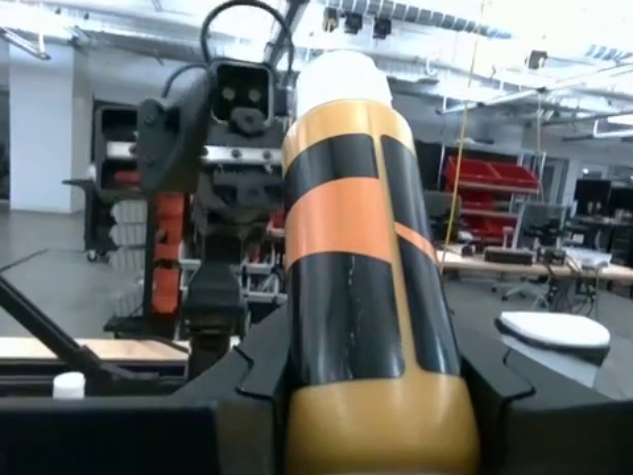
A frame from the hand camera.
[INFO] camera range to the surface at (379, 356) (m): 0.06
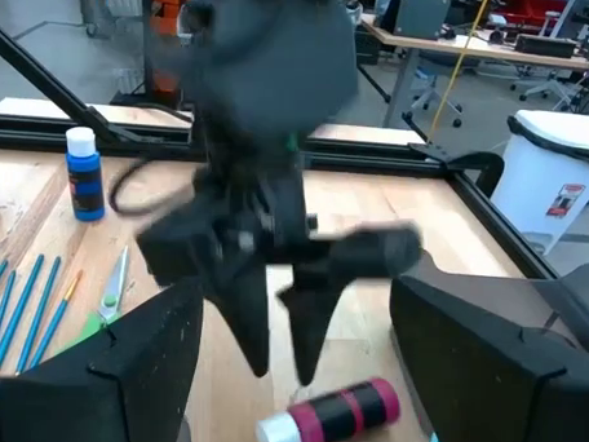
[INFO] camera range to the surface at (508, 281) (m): 0.39
